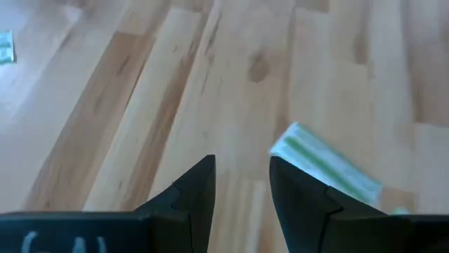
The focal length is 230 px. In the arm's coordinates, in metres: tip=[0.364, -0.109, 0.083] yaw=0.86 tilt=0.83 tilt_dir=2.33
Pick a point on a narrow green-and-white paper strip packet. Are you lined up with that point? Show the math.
Narrow green-and-white paper strip packet: at (299, 147)
Where the gripper would land if it went straight down: (228, 198)
Error right in the image ≈ 0.061 m
Error up in the image ≈ 0.042 m
Image right, in the arm's axes = (cos(yaw), sin(yaw)) = (cos(0.86), sin(0.86)) = (0.652, 0.758)
Image up, in the arm's axes = (-sin(yaw), cos(yaw)) = (-0.758, 0.652)
Move = error right · image right + error up · image up = 0.061 · (0.652, 0.758) + 0.042 · (-0.758, 0.652) = (0.008, 0.074) m
New position = tip + move = (0.364, -0.109) + (0.008, 0.074) = (0.372, -0.035) m
Distance to move = √(0.008² + 0.074²) = 0.074 m
Lined up (within 0.02 m)? 0.074 ≥ 0.02, so no
